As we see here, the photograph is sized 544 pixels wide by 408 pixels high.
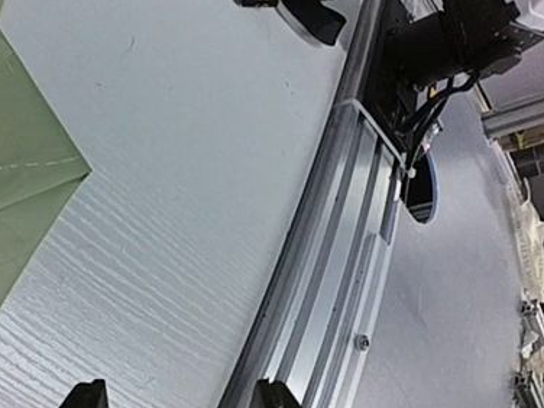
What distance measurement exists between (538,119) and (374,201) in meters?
0.425

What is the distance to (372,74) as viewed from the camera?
41.4 cm

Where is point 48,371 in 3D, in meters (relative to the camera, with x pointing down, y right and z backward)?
(0.071, -0.088, -0.179)

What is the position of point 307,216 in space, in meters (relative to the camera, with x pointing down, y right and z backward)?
(0.008, 0.023, -0.324)

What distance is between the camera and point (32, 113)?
7.57 inches

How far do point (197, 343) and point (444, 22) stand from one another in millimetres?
344

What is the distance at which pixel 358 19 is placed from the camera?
0.461 meters

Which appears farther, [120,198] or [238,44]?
[238,44]

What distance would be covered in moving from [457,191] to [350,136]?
0.229 meters

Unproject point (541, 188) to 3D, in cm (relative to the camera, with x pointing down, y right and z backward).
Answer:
(-1.7, 53.4, -88.0)

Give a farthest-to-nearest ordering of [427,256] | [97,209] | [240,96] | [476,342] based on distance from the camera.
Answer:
[476,342] → [427,256] → [240,96] → [97,209]

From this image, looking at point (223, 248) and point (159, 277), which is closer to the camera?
point (159, 277)

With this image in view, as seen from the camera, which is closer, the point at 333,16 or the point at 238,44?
the point at 238,44

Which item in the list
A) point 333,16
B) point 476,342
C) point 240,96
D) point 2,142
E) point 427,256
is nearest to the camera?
point 2,142

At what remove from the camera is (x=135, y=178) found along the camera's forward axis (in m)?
0.230

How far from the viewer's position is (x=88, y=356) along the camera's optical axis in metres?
0.195

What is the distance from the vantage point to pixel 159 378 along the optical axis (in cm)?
22.1

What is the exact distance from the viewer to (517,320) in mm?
671

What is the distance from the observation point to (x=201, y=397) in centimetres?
23.8

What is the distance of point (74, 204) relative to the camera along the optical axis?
0.202 meters

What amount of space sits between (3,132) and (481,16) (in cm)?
36.6

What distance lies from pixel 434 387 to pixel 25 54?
0.415 m

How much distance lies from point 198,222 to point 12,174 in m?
0.103
